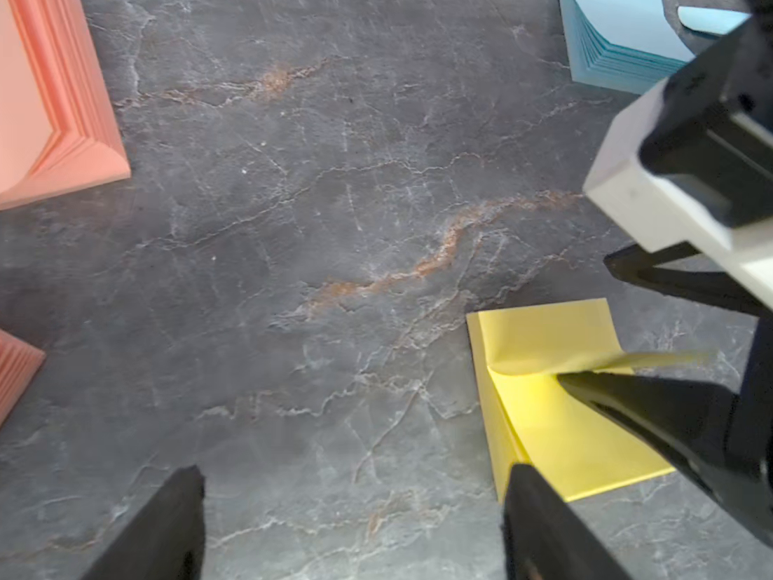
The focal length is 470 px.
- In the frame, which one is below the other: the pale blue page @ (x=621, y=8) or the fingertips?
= the fingertips
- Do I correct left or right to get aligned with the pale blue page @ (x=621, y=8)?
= right
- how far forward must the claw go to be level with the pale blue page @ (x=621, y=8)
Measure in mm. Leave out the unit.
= 261
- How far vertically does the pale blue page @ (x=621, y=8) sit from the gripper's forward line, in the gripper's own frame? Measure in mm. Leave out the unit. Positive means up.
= +68
